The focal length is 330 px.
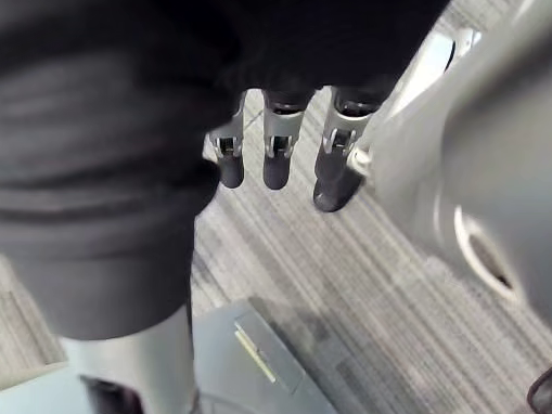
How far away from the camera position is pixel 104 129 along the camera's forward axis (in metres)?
0.043

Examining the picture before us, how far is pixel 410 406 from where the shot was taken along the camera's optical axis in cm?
54.9

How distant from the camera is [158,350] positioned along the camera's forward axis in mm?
64

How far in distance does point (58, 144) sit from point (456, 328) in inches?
24.76

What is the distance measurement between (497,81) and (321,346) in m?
0.584

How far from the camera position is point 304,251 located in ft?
2.046

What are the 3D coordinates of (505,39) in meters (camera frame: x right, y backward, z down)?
(0.063, -0.095, -0.046)

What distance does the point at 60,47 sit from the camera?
3.7cm

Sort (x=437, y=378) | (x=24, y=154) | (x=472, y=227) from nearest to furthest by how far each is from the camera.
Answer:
(x=24, y=154), (x=472, y=227), (x=437, y=378)

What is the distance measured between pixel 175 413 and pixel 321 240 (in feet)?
1.819

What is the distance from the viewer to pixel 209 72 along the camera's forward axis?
0.054m

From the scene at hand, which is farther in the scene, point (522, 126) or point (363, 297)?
point (363, 297)

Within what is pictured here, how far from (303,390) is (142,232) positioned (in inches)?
21.30

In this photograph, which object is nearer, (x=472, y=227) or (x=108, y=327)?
(x=108, y=327)

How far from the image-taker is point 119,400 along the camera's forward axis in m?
0.064

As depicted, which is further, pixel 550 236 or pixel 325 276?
pixel 325 276

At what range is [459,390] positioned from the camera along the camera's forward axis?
0.532 m

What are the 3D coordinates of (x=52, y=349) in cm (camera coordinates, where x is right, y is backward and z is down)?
(-56.9, -79.5, 36.4)

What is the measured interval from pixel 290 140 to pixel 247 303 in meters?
0.471

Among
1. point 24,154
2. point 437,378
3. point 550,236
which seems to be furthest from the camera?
point 437,378

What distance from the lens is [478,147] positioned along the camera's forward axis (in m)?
0.105

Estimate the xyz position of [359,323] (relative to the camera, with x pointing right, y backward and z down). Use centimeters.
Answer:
(14.9, -58.3, 20.9)

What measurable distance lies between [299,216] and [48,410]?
47.3 centimetres
